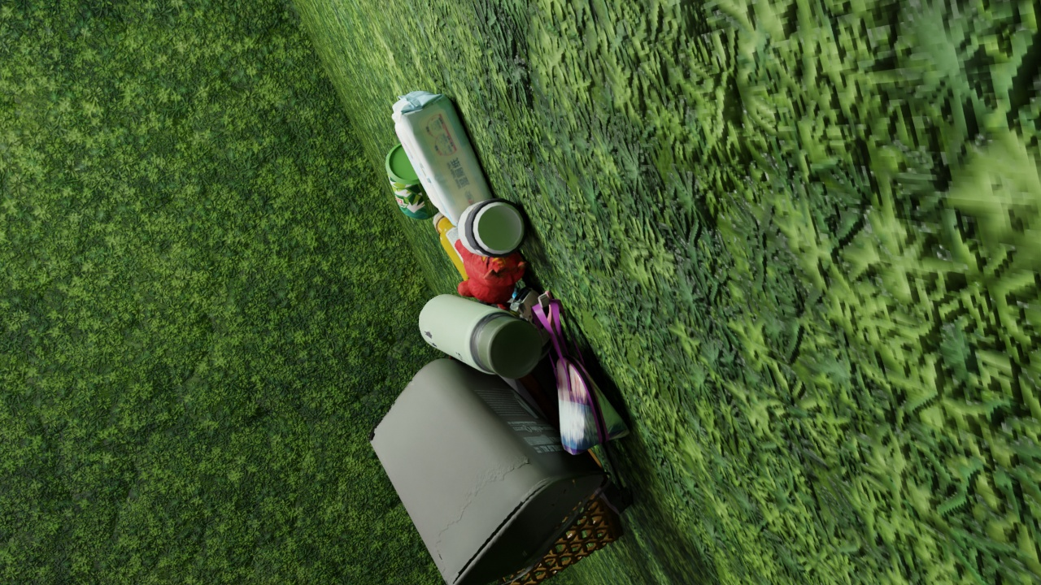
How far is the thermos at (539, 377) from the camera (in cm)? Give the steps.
Opposite edges: (535, 292), (548, 422)
True span across the line of sight ~ 19.1 cm
Span in pixels = sqrt((548 - 535)**2 + (422 - 292)**2) = 131 px
Focal length ~ 750 px
Depth = focal length * true span / span in pixels = 750 * 19.1 / 131 = 109.4 cm
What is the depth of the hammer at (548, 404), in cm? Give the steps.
Opposite edges: (531, 371), (632, 504)
True span across the line of sight ~ 22.4 cm
Span in pixels = sqrt((632 - 531)**2 + (504 - 371)**2) = 167 px
Depth = focal length * true span / span in pixels = 750 * 22.4 / 167 = 100.6 cm
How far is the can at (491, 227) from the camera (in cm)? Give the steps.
Opposite edges: (457, 228), (525, 228)
True span across the line of sight ~ 7.8 cm
Span in pixels = 525 - 457 = 68 px
Depth = focal length * true span / span in pixels = 750 * 7.8 / 68 = 86.0 cm
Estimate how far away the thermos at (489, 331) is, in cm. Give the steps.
Opposite edges: (418, 317), (543, 356)
True span across the line of sight ~ 15.8 cm
Span in pixels = sqrt((543 - 418)**2 + (356 - 317)**2) = 131 px
Depth = focal length * true span / span in pixels = 750 * 15.8 / 131 = 90.5 cm
